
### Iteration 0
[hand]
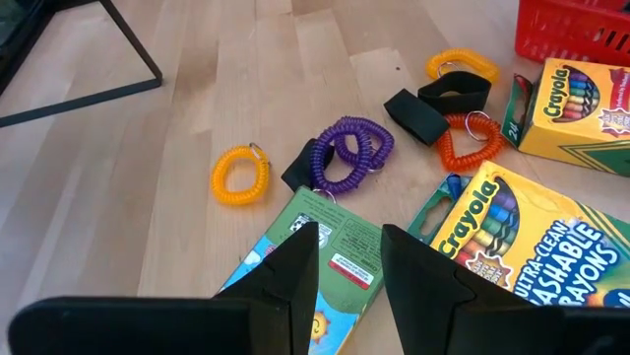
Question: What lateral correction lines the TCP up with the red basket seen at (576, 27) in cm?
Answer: 17.3 centimetres to the right


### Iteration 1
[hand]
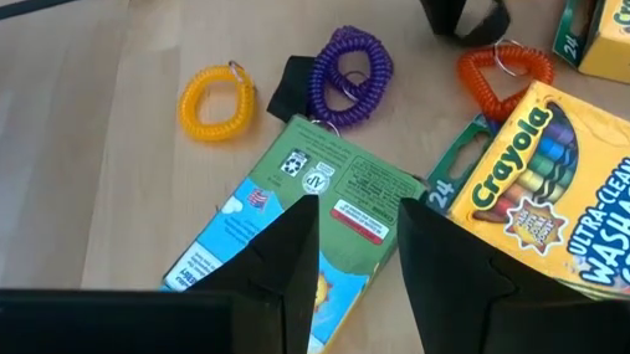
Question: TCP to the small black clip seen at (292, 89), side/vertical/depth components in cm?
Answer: 2.5 centimetres to the left, 0.6 centimetres up, 13.4 centimetres forward

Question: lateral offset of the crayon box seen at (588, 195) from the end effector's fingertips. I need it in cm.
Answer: 9.7 centimetres to the right


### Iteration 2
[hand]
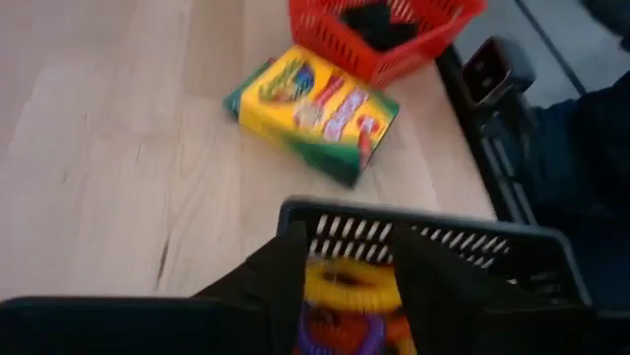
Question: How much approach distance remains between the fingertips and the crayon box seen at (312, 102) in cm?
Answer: ~13.7 centimetres

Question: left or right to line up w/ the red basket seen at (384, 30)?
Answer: Right

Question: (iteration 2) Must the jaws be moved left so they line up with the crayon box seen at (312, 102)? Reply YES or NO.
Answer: YES

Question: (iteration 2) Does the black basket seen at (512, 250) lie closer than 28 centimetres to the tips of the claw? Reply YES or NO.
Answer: YES

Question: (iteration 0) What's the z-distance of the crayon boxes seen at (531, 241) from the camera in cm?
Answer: ~16.3 centimetres

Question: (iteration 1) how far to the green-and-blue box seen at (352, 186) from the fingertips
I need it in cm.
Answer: ~6.9 centimetres

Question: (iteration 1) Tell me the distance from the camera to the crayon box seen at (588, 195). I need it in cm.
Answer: ~15.9 centimetres

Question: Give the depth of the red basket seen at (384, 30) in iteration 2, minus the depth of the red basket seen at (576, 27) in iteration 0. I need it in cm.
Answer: 6.7 centimetres

